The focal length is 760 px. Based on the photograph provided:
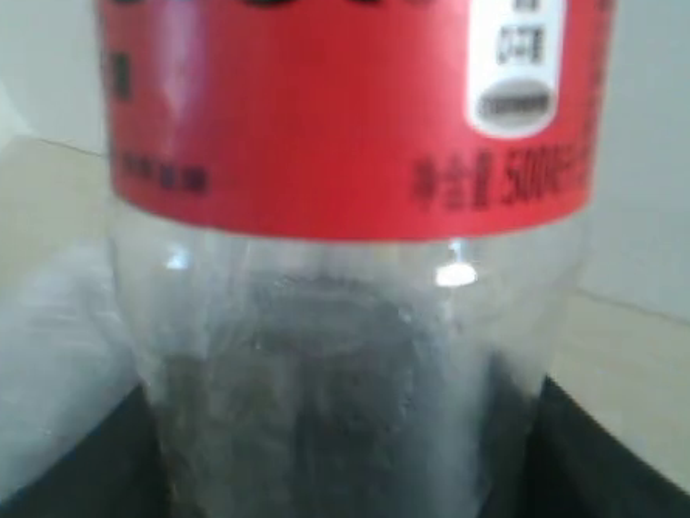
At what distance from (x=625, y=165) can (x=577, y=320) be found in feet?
0.49

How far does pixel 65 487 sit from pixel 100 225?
2.276 ft

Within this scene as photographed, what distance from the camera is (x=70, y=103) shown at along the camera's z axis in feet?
2.46

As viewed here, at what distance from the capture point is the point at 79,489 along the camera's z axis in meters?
0.08

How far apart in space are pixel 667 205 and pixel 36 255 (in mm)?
551

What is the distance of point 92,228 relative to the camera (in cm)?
73.9

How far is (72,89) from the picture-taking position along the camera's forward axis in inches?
28.57

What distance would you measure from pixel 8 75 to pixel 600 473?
2.615 ft

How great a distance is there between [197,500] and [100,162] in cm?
78.6

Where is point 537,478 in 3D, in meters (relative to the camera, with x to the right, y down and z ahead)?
(0.023, 0.026, 0.094)

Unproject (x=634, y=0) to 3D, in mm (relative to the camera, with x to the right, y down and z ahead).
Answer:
(155, -138, 402)

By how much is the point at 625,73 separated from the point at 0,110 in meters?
0.62

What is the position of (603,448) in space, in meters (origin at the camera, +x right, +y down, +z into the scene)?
(0.029, 0.022, 0.089)

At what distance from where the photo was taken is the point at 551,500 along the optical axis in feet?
0.29

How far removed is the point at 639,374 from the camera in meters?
0.55

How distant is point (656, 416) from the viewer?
524mm

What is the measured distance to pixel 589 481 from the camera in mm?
83

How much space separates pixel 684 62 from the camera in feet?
1.36
